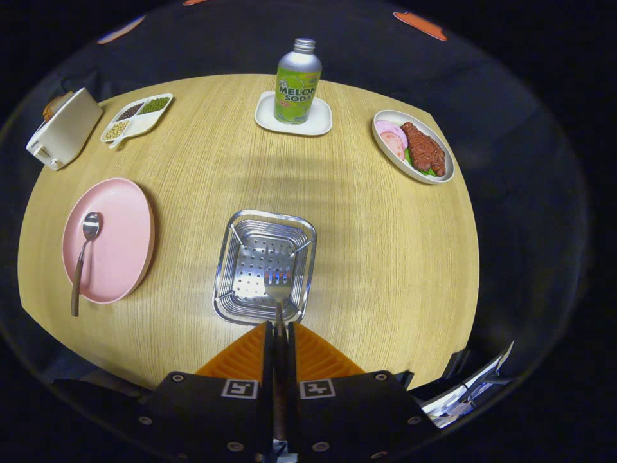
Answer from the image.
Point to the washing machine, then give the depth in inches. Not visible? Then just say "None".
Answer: None
